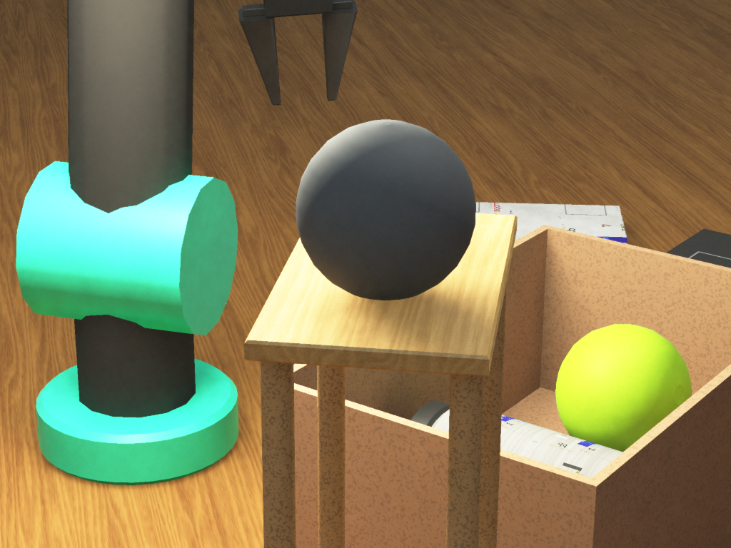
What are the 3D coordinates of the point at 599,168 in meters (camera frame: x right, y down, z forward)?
(0.225, -0.101, 1.638)

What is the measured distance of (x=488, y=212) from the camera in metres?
1.437

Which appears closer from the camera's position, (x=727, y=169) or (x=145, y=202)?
(x=145, y=202)

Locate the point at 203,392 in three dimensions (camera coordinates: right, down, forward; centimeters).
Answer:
(-10.4, 7.6, 109.8)

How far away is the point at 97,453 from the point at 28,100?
0.877 metres

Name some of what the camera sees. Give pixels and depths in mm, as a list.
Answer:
- ball (385, 210): 597 mm

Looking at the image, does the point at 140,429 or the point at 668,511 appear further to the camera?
the point at 140,429

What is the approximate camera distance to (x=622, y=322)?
1125 mm

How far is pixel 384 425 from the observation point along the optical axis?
87.7 centimetres

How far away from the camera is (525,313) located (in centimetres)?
113.7

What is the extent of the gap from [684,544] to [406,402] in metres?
0.196

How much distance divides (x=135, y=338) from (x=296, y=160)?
0.635 meters

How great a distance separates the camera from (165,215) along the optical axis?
3.308ft

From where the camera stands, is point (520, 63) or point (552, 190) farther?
point (520, 63)

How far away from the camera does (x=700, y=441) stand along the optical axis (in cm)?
91.1

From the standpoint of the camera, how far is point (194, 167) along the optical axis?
1.636 metres

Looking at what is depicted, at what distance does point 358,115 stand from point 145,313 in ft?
2.648

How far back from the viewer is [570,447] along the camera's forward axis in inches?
37.52
